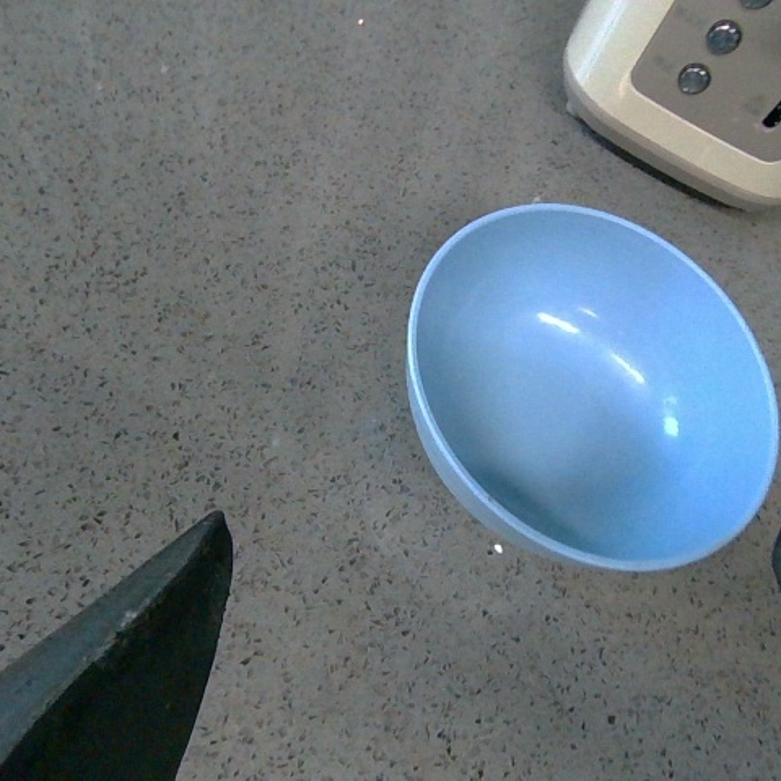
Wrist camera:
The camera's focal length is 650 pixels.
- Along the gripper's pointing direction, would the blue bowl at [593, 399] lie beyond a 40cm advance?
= No.
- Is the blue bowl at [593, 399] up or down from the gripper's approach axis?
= Down.
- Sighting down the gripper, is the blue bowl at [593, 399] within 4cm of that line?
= No.
